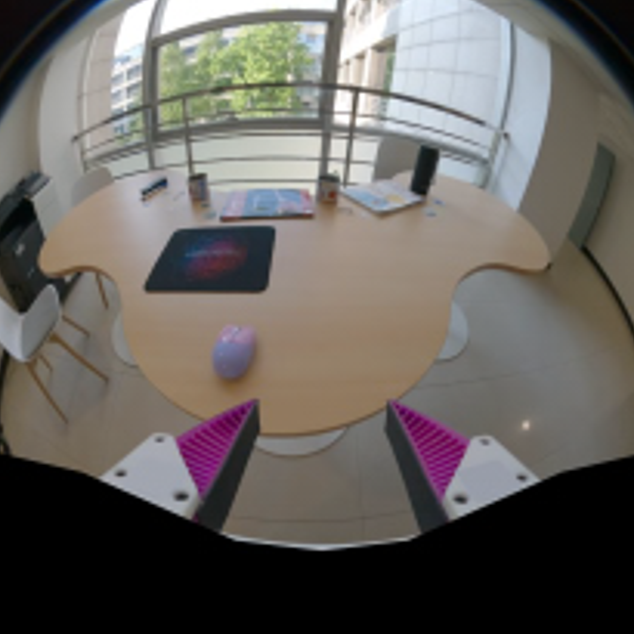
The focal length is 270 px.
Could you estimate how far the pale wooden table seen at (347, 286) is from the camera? Looks like 57.0cm.
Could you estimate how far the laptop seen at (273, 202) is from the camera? Looks like 78.8cm.
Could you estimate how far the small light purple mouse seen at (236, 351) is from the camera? Looks like 40.6cm.
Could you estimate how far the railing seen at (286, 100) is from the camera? Looks like 153.3cm.
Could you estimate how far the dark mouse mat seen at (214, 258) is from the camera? Looks like 60.1cm.
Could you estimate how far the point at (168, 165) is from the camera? Looks like 182.6cm.
